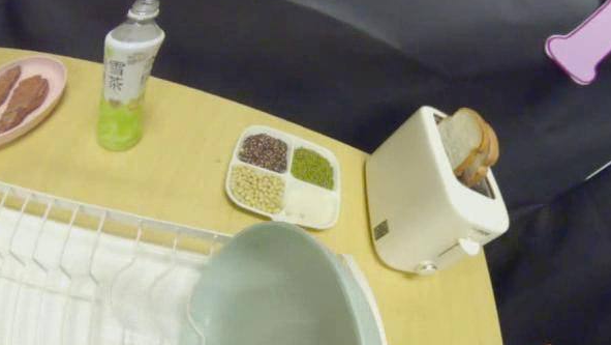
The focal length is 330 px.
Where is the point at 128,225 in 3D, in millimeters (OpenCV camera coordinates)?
(-204, 55, 336)

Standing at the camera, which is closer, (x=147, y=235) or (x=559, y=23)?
(x=147, y=235)

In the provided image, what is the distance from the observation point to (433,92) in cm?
57.2

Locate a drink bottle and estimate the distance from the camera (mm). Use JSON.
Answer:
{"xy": [125, 78], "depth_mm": 294}

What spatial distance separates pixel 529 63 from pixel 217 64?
0.558 metres

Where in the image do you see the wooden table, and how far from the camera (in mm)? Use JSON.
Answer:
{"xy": [183, 166], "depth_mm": 437}

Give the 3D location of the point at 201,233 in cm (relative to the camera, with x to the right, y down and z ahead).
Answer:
(-11.0, 6.6, 32.9)

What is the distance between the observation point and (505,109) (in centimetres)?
57.6

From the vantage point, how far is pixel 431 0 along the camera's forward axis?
440mm

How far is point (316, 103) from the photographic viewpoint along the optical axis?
617 millimetres

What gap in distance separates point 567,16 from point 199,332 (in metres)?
0.744

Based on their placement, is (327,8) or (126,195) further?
(327,8)

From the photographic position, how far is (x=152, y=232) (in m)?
0.346

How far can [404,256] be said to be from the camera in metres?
0.411

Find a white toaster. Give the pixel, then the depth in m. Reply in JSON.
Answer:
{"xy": [426, 203], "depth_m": 0.376}

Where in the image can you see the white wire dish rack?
[48,322]

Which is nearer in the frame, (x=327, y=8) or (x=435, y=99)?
(x=327, y=8)

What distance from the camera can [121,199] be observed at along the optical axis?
0.356m

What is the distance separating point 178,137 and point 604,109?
0.836m

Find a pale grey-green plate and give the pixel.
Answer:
(271, 327)

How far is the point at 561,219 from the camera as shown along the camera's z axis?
2.293 feet

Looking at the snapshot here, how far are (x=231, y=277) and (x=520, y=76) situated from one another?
61.1 cm
